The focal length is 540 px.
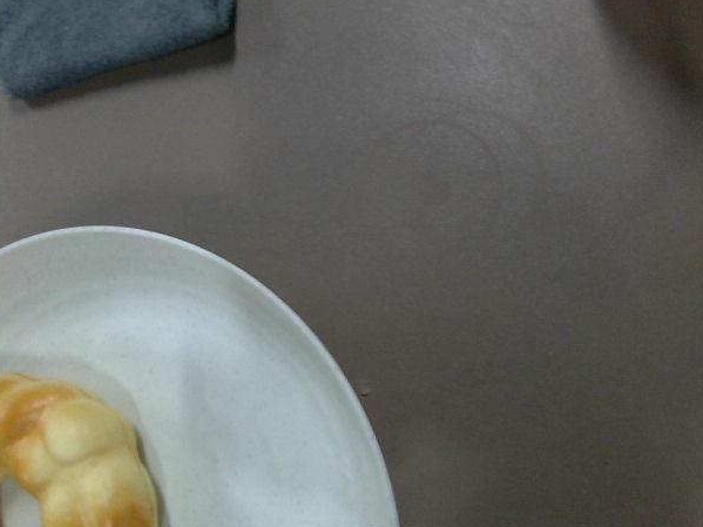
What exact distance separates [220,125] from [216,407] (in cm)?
11.9

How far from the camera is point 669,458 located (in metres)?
0.183

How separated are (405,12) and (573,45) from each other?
6.7cm

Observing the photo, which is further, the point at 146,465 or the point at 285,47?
the point at 285,47

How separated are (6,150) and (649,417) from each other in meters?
0.296

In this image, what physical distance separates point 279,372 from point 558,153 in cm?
12.9

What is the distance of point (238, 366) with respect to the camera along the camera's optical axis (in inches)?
7.37

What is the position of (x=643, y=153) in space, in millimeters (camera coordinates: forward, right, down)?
(195, 105, -40)

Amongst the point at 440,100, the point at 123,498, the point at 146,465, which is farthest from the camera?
the point at 440,100

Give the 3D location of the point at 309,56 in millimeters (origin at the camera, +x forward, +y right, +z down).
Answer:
(228, -18, -87)

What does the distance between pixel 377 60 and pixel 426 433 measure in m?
0.148

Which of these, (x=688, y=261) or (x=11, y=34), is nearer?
(x=688, y=261)

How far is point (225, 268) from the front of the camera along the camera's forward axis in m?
0.183

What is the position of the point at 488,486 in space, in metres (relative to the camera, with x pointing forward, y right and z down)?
(0.194, 0.049, 0.080)

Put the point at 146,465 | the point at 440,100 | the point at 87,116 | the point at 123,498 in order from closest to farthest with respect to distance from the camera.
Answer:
the point at 123,498
the point at 146,465
the point at 440,100
the point at 87,116

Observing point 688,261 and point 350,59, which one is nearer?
point 688,261

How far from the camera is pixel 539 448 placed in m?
0.192

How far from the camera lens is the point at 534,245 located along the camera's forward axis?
200mm

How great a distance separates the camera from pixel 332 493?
173mm

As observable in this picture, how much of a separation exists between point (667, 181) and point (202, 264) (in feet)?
0.543

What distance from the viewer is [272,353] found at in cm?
18.3

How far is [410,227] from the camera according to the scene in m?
0.211

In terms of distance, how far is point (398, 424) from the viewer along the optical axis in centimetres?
20.3
